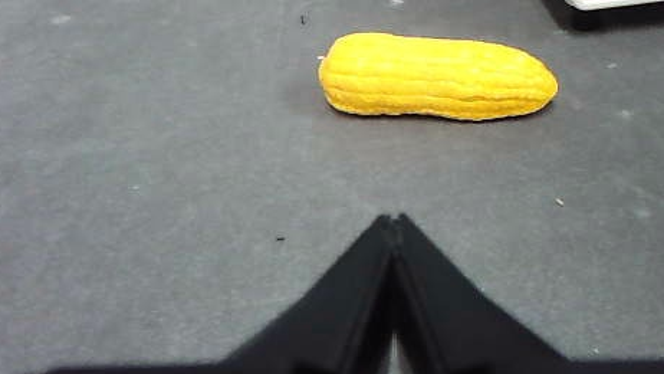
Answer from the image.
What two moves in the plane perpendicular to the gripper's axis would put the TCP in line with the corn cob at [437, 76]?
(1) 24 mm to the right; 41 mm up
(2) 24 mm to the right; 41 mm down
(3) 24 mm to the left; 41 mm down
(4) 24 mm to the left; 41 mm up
2

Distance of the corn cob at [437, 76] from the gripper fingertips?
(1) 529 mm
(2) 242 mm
2

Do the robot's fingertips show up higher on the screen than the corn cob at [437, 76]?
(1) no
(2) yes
1

